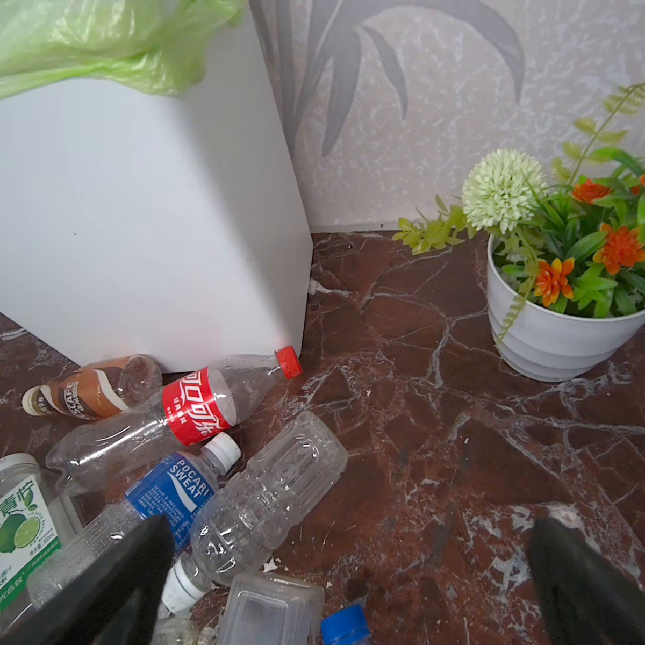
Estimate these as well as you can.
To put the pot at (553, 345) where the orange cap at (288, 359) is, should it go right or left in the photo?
Left
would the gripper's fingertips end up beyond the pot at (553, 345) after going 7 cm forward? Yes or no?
No
